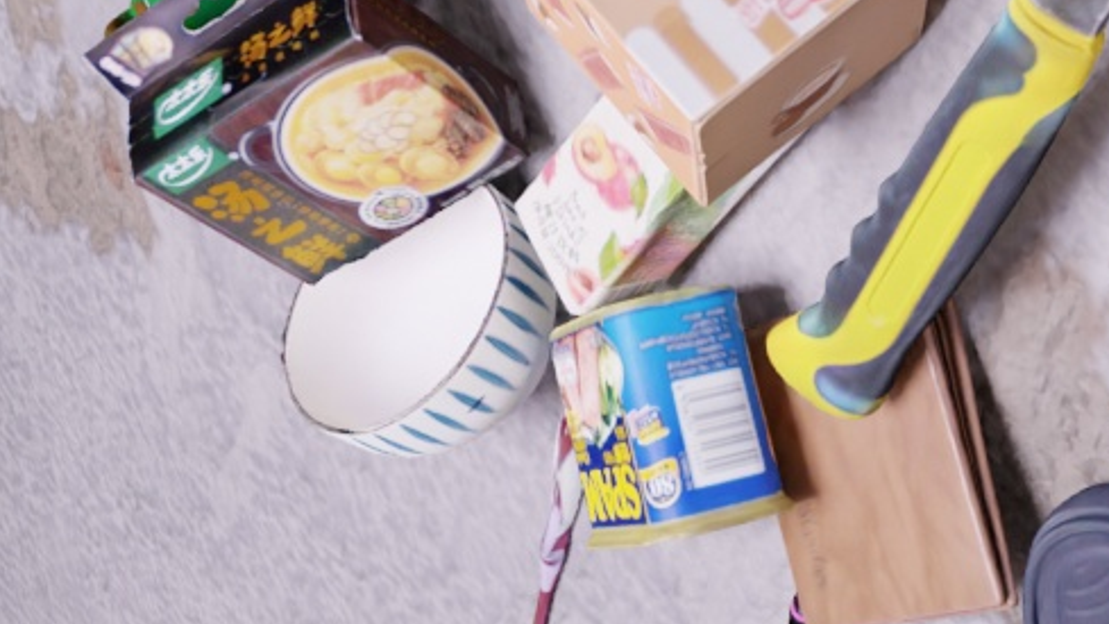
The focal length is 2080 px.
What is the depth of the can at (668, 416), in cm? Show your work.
Edges: (645, 296), (693, 533)
Actual span ≈ 8.7 cm
Span in the image = √((693 − 645)² + (533 − 296)²) = 242 px
Distance = focal length × actual span / span in the image = 2080 × 8.7 / 242 = 74.8 cm
